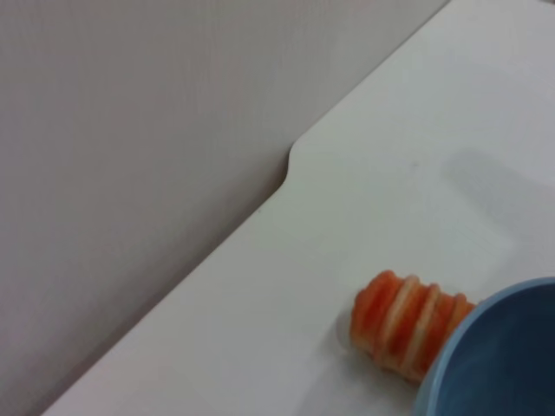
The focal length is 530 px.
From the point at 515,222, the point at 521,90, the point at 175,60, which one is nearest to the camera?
the point at 175,60

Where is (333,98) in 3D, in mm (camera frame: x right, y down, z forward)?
(57, -103, 487)

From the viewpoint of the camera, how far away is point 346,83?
1.630ft

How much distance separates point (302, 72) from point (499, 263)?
20.6 centimetres

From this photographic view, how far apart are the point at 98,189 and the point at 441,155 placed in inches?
11.16

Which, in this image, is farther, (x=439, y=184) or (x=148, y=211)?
(x=439, y=184)

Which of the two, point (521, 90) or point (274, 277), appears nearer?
point (274, 277)

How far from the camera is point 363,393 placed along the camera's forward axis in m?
0.309

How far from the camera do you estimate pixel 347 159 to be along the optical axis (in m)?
0.446

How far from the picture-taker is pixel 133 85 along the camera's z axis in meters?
0.287

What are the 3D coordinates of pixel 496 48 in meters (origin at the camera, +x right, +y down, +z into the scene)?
(0.238, -0.172, 0.565)

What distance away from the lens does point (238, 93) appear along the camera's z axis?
1.201 ft

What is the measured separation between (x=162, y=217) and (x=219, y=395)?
12.2 cm

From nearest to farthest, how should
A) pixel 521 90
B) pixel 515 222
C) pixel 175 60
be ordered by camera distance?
1. pixel 175 60
2. pixel 515 222
3. pixel 521 90

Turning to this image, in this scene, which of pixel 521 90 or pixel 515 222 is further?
pixel 521 90

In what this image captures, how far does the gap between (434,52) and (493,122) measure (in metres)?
0.126

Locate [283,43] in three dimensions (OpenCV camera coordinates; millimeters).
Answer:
(8, -121, 384)

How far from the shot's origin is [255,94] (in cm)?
38.4

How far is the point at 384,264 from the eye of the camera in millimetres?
370

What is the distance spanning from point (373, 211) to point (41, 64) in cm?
25.5

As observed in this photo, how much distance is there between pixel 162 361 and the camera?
0.326 meters

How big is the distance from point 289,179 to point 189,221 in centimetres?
9.3

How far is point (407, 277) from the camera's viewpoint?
319 mm
